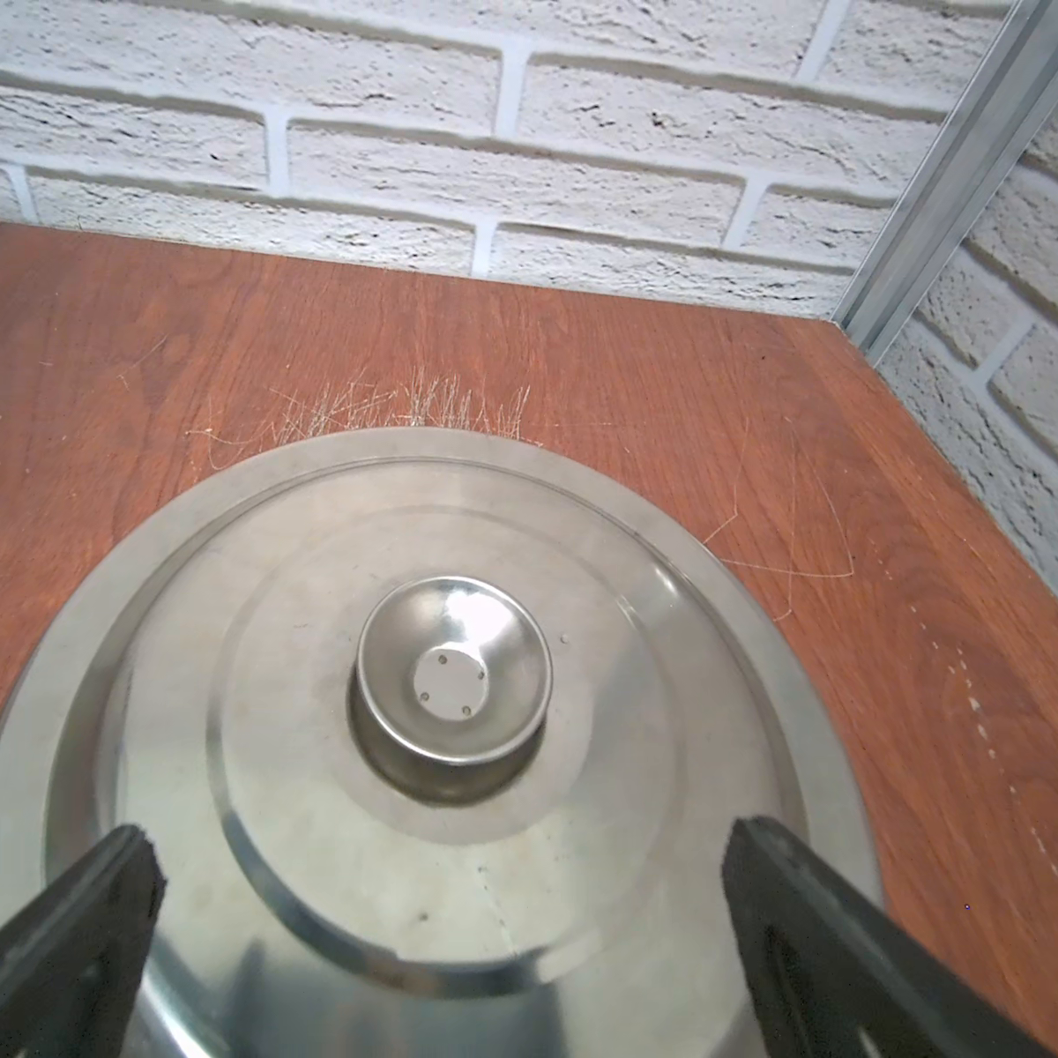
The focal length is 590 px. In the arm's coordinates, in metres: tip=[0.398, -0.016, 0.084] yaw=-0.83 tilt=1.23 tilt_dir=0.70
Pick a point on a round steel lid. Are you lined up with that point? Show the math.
Round steel lid: at (443, 879)
Going straight down, the gripper lands at: (431, 935)
Error right in the image ≈ 0.003 m
Error up in the image ≈ 0.011 m
Image right, in the arm's axes = (cos(yaw), sin(yaw)) = (cos(-0.83), sin(-0.83)) = (0.675, -0.738)
Image up, in the arm's axes = (-sin(yaw), cos(yaw)) = (0.738, 0.675)
Move = error right × image right + error up × image up = 0.003 × (0.675, -0.738) + 0.011 × (0.738, 0.675) = (0.010, 0.005) m
Goal = tip + move = (0.398, -0.016) + (0.010, 0.005) = (0.408, -0.011) m
Length of the move = √(0.010² + 0.005²) = 0.011 m
Lined up (within 0.02 m)? 0.011 < 0.02, so yes
